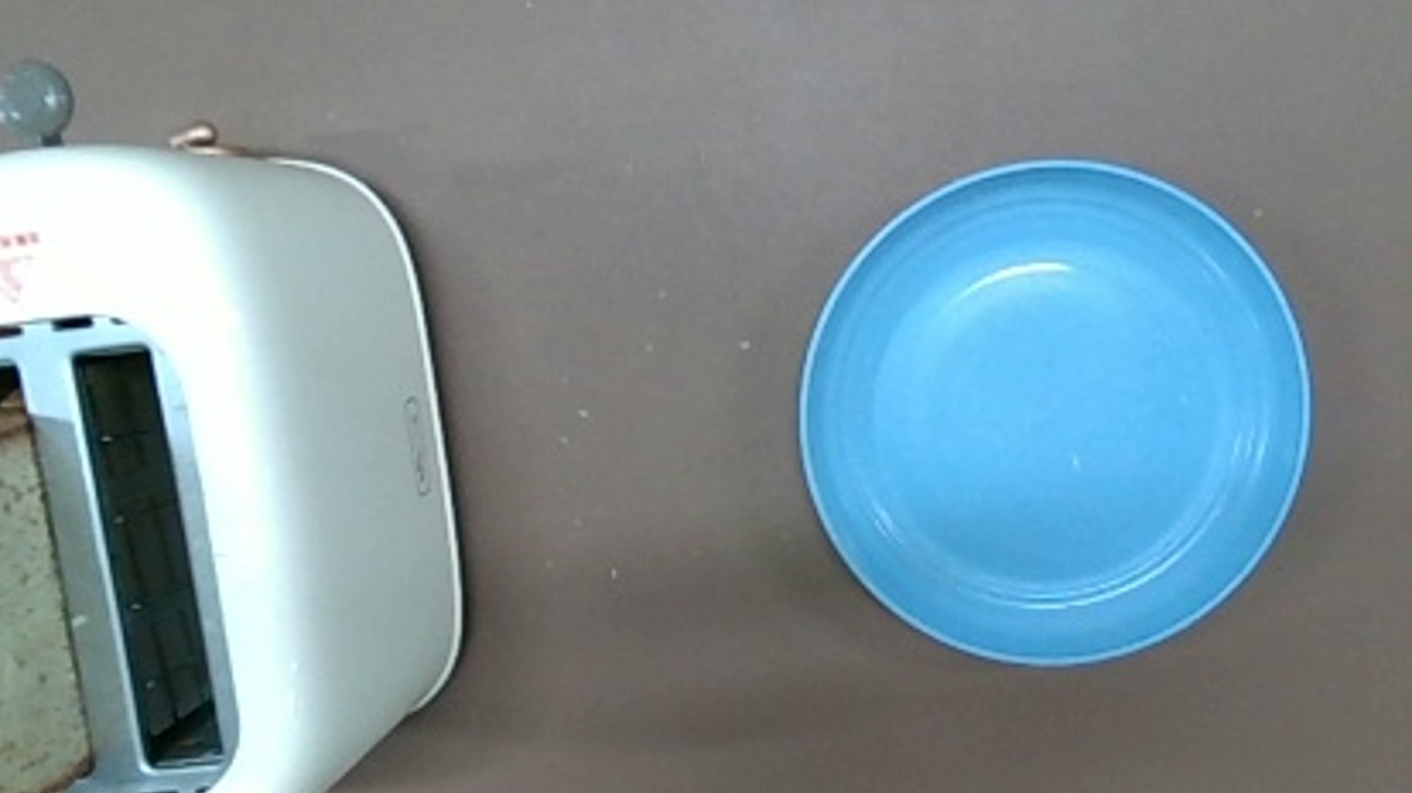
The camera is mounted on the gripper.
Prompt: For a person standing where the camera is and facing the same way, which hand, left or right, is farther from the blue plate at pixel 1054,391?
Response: Left.

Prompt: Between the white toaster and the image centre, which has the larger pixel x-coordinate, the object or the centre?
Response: The centre.

